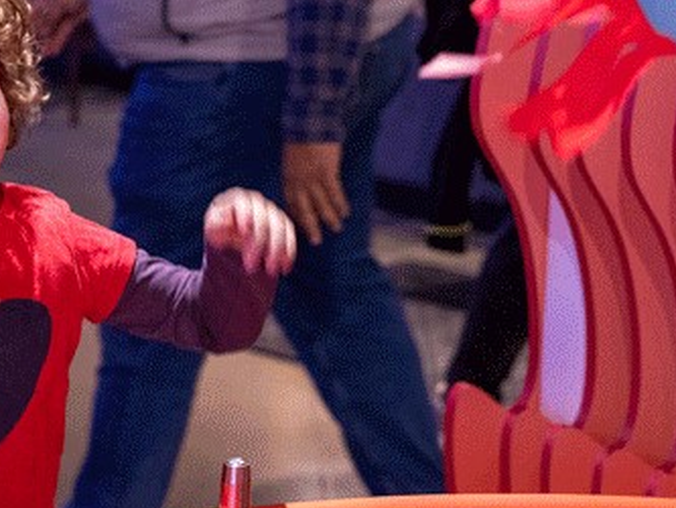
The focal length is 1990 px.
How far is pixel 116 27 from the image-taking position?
2332mm

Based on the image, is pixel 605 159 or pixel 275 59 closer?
pixel 605 159

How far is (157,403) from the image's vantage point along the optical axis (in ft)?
7.93

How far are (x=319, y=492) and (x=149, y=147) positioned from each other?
0.86 metres

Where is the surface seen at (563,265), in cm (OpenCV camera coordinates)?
(18, 1, 156)

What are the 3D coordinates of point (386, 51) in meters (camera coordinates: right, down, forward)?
(0.06, -0.25, 2.44)

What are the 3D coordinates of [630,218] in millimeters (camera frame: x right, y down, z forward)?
(223, -27, 1509)

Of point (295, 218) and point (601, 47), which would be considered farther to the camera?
point (295, 218)

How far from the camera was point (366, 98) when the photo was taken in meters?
2.40

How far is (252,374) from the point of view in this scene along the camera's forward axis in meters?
3.62

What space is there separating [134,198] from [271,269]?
2.93ft

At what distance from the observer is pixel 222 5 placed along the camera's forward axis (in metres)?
2.27

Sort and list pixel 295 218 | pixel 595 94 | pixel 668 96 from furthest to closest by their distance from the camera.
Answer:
pixel 295 218
pixel 668 96
pixel 595 94

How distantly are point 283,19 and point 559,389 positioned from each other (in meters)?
0.85

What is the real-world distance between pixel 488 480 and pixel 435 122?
3.17 metres

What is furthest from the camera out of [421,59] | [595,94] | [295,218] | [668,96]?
[421,59]

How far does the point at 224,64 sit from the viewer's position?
2.29m

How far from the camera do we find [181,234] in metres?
2.32

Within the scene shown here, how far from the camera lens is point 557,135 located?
107 centimetres

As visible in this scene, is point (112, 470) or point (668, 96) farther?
point (112, 470)

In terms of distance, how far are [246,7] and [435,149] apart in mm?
2390

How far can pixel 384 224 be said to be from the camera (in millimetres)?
4779

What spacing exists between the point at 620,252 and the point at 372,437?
1.02 m
